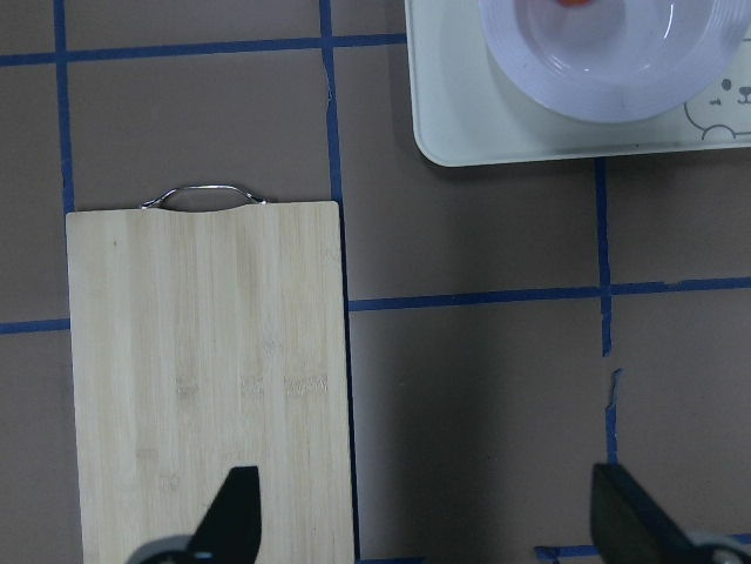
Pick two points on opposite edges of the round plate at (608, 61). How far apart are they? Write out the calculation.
True size ≈ 20.7 cm
Edges: (498, 61), (729, 61)
Size in the image = 729 - 498 = 231 px
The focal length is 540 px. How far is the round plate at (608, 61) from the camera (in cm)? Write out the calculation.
Distance from the camera = focal length · true size / size in the image = 540 · 20.7 / 231 = 48.4 cm
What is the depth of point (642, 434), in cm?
49.4
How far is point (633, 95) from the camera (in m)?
0.491
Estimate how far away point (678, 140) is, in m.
0.493
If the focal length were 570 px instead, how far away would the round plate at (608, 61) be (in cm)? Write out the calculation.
Distance from the camera = focal length · true size / size in the image = 570 · 20.7 / 231 = 51.1 cm
